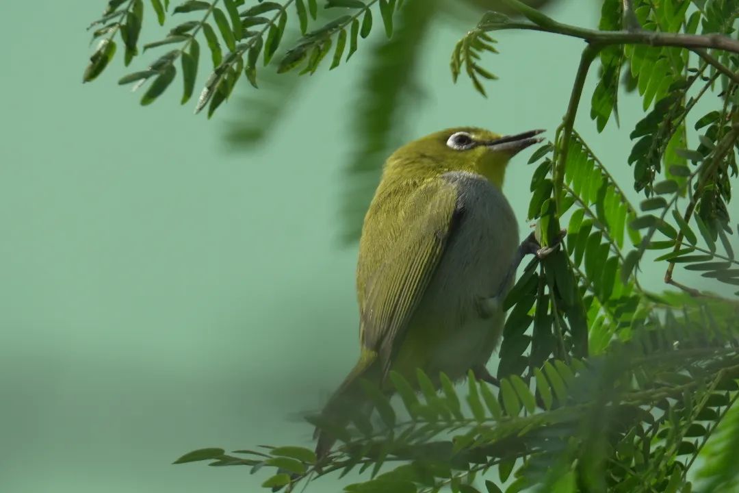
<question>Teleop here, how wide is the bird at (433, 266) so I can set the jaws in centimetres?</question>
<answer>~4.2 cm</answer>
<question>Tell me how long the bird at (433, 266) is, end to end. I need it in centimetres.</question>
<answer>~9.9 cm</answer>
